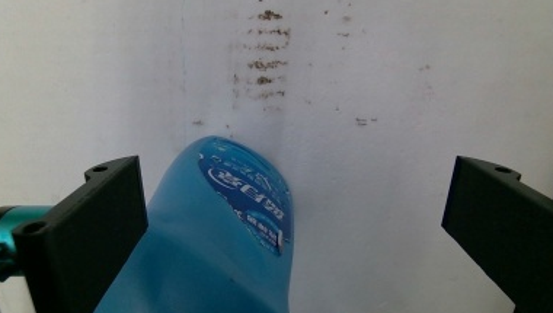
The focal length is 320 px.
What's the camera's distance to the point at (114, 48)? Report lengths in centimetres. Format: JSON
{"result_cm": 23.1}
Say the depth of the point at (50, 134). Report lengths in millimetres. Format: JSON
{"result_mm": 248}
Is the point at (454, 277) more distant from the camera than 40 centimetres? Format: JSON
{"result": false}
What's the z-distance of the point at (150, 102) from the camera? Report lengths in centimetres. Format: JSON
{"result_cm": 24.1}
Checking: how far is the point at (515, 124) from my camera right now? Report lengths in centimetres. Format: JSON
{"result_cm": 24.6}
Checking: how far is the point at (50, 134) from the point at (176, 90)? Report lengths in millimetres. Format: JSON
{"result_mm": 112}
